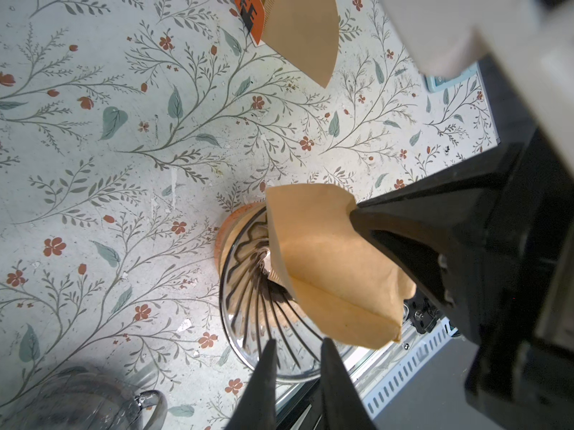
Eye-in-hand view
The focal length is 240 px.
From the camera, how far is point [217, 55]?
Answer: 27.8 cm
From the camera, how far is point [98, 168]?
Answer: 24.4 cm
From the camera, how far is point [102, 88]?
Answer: 24.4 cm
